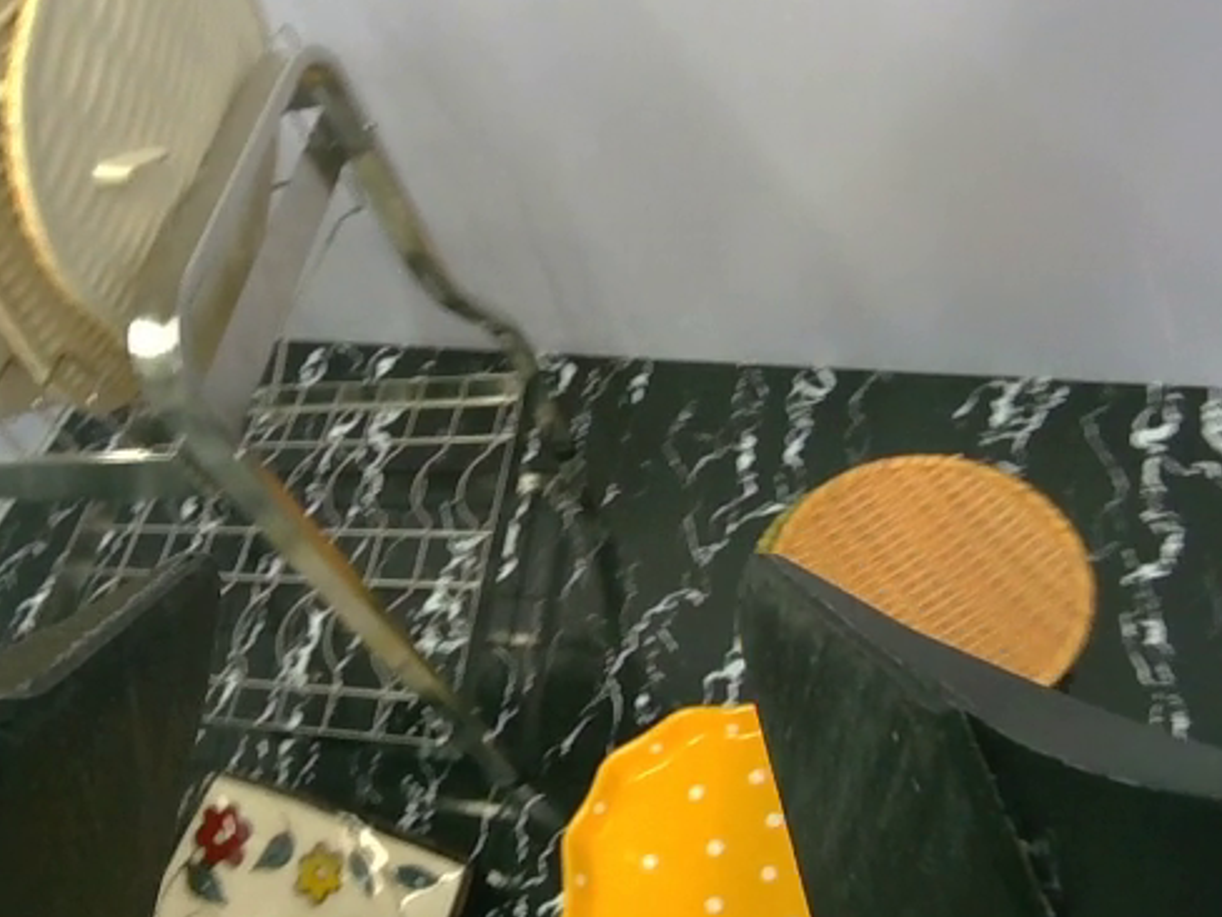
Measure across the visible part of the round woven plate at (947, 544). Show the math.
Physical span: about 16.6 cm
Edges: (830, 482), (1089, 618)
Span in the image = sqrt((1089 - 830)^2 + (618 - 482)^2) = 293 px
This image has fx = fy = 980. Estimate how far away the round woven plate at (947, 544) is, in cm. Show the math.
Depth = focal length * physical span / span in the image = 980 * 16.6 / 293 = 55.5 cm
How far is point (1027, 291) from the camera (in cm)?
61.8
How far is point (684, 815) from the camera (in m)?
0.56
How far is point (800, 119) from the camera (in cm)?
56.7
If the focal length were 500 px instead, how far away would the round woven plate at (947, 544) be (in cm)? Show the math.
Depth = focal length * physical span / span in the image = 500 * 16.6 / 293 = 28.3 cm
